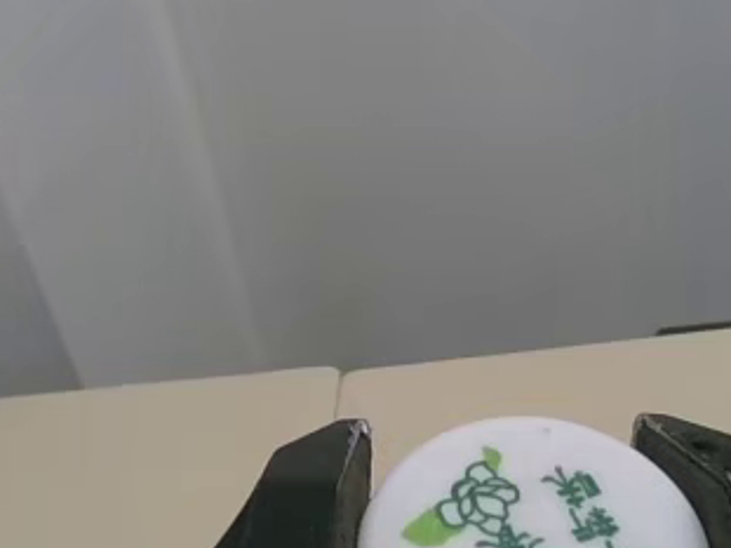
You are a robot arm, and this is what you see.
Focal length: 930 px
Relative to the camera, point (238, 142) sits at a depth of 38.1 inches.
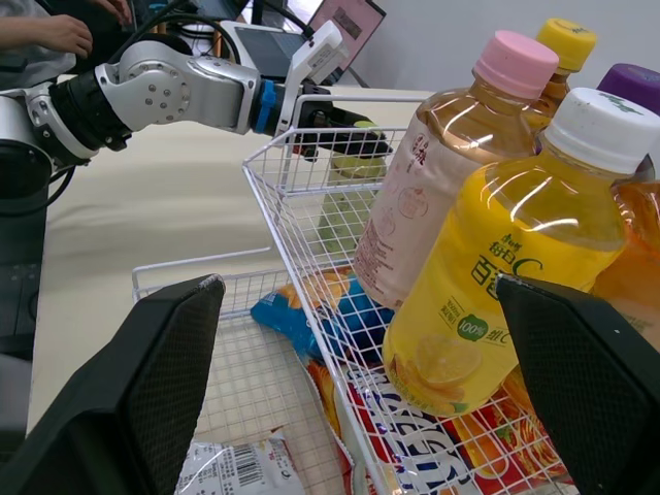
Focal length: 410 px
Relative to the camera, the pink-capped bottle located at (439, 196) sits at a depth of 8.1 inches.
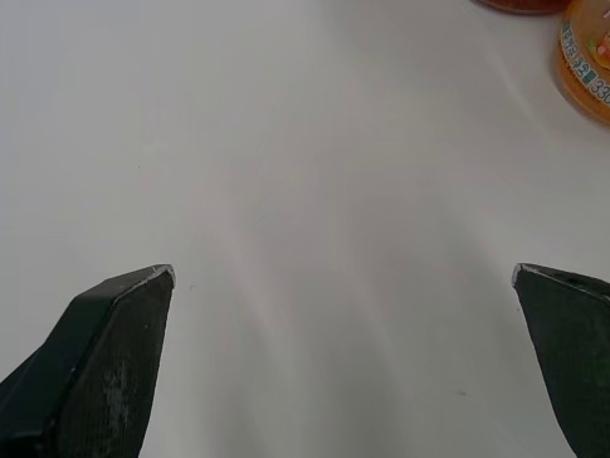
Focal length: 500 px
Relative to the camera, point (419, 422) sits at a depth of 5.7 inches.
